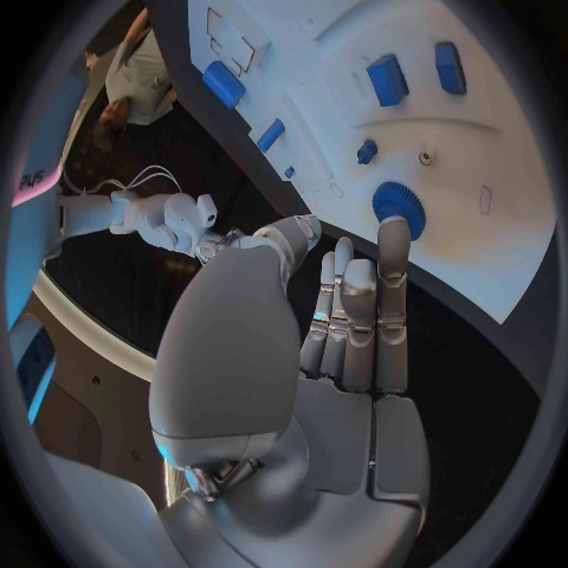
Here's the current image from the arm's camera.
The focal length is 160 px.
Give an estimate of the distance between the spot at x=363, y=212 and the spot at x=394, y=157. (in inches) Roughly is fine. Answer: 4 inches or so.
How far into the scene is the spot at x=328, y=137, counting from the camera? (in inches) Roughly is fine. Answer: It's 6 inches away.
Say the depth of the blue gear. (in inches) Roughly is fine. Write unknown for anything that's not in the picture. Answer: It's about 5 inches away.
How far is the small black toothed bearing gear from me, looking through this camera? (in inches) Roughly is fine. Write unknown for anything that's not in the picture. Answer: unknown
